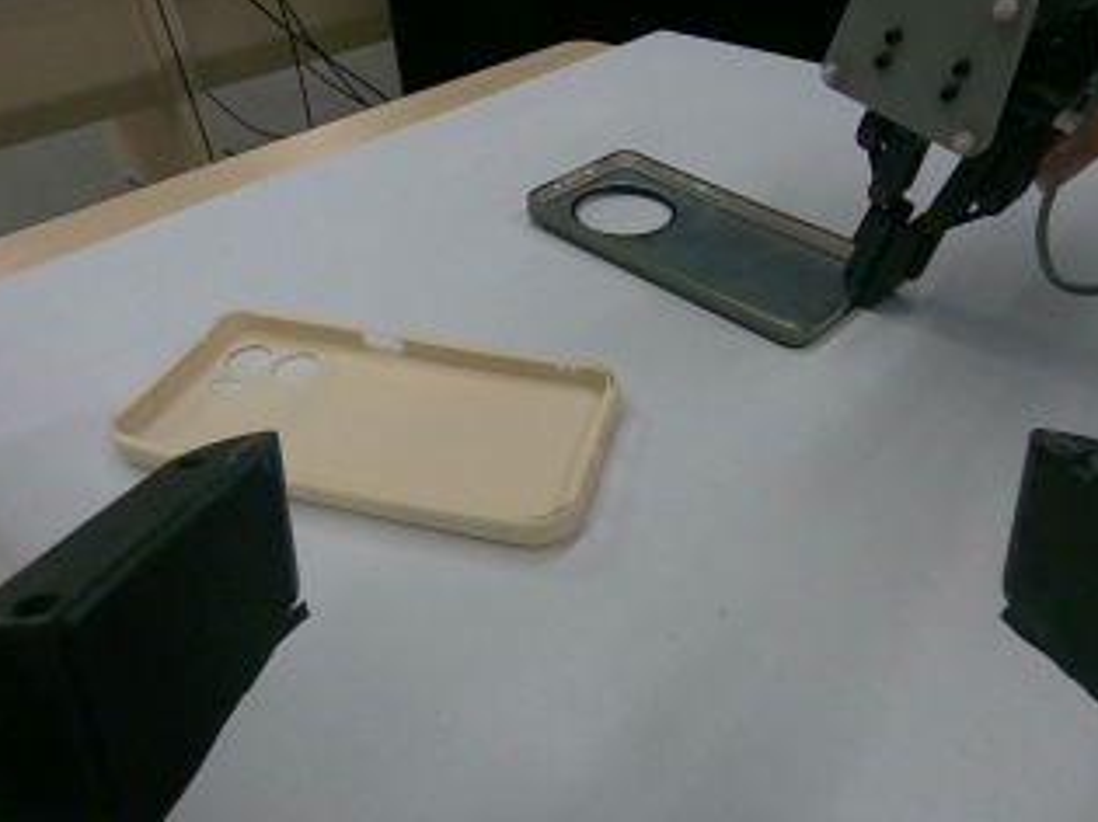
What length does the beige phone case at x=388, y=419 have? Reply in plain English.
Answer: around 171mm
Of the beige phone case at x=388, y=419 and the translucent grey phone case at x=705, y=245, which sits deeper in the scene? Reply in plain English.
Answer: The translucent grey phone case, I'd say.
